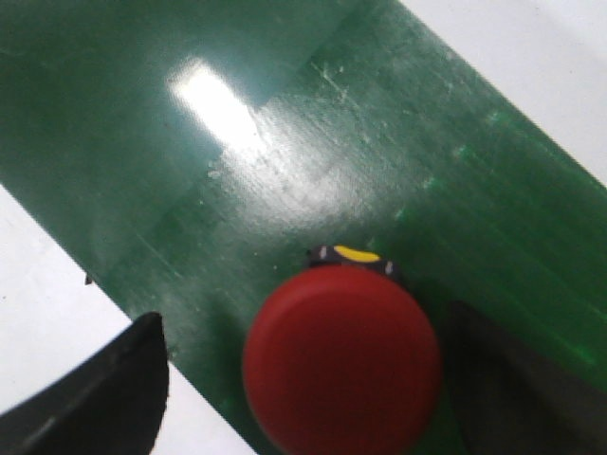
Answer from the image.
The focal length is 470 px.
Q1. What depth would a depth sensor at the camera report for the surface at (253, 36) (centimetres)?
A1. 17.2 centimetres

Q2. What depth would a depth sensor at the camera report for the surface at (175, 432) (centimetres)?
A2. 23.8 centimetres

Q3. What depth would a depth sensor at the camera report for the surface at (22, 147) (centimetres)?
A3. 17.7 centimetres

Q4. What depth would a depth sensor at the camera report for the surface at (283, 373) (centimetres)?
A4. 11.0 centimetres

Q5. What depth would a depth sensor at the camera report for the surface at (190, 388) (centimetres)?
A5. 23.9 centimetres

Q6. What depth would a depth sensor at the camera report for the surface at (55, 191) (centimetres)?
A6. 17.5 centimetres

